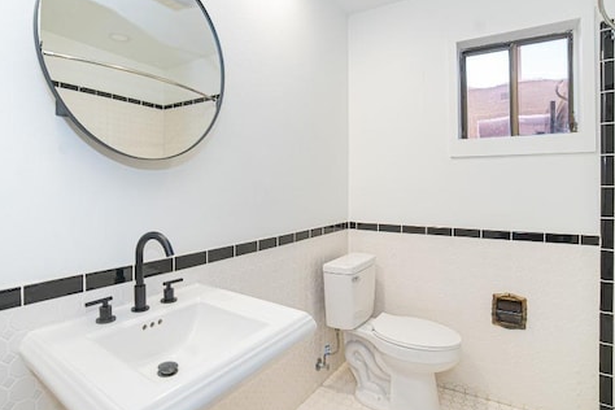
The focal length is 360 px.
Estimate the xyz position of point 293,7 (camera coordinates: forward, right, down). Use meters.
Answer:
(1.88, -0.08, -1.08)

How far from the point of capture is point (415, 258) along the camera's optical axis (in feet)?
7.67

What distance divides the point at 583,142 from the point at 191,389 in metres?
2.12

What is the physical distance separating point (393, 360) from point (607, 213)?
1.27 m

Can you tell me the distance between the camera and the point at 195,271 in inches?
53.4

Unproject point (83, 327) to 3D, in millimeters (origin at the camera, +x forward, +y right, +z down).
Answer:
(958, -613, 332)

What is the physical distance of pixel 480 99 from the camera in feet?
7.41

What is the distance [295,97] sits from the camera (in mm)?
1896

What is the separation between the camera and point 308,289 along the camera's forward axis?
204 cm

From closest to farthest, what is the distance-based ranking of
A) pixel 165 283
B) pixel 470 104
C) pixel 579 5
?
1. pixel 165 283
2. pixel 579 5
3. pixel 470 104

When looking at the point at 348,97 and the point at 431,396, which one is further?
the point at 348,97

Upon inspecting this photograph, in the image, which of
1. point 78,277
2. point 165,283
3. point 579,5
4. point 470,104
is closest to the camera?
point 78,277

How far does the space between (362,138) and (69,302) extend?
77.0 inches

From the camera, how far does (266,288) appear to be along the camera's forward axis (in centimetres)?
172

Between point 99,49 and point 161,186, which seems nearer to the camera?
point 99,49

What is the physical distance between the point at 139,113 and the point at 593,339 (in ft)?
7.70

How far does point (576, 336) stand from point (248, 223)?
1.77m

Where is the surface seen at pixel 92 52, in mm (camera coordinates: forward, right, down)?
(1008, -650, -461)

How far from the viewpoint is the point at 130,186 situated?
3.70 ft

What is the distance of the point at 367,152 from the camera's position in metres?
2.45

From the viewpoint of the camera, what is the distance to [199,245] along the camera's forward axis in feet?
4.50

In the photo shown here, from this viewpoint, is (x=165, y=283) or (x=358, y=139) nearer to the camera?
(x=165, y=283)

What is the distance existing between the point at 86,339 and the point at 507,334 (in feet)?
6.93
